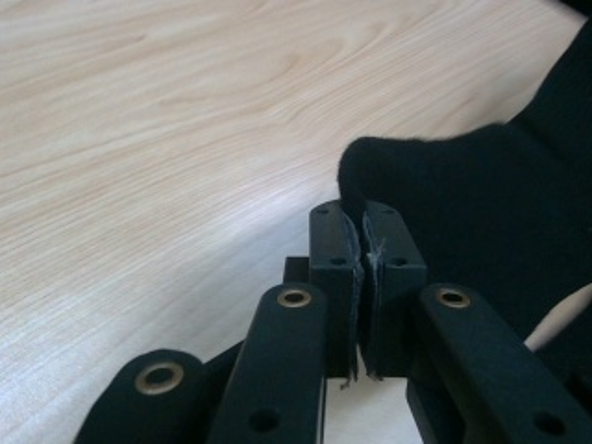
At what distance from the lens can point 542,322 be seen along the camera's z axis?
186 millimetres

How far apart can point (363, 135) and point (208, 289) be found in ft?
0.426

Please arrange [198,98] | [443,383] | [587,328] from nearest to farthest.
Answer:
[443,383]
[587,328]
[198,98]

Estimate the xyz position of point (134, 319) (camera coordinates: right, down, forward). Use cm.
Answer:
(-6.2, 3.7, 15.6)

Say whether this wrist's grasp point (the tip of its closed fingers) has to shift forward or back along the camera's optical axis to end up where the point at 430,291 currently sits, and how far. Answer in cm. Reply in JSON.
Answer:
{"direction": "back", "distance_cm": 3.9}

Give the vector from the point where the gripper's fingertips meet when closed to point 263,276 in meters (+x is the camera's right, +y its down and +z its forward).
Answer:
(-0.028, 0.016, 0.062)

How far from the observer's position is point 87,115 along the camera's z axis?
20.9 centimetres

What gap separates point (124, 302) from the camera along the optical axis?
0.520 ft

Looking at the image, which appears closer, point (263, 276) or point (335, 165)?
point (263, 276)

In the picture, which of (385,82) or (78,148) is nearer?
(78,148)

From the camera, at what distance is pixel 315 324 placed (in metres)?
0.065

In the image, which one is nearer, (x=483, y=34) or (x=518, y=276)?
(x=518, y=276)

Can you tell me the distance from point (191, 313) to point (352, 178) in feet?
0.348

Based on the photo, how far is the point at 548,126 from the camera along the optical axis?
0.765 feet

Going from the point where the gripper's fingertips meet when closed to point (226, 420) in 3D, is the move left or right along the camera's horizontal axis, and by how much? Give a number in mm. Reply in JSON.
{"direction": "left", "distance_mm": 23}

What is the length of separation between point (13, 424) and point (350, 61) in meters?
0.262

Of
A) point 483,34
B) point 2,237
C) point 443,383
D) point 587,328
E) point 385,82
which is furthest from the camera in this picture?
point 483,34

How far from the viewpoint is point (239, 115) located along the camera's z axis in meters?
0.228

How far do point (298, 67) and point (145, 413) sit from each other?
247 millimetres

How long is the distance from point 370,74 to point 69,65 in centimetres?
18.4

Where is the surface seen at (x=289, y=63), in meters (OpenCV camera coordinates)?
(-0.004, -0.104, 0.264)

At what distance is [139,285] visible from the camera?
0.163 metres

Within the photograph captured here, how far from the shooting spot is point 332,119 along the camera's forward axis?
24.0 centimetres

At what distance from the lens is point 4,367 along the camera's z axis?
140 millimetres

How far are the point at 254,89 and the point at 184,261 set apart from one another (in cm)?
12.2

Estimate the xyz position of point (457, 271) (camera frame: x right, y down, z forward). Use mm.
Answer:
(80, 24, 195)

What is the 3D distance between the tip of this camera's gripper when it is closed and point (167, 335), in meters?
0.083
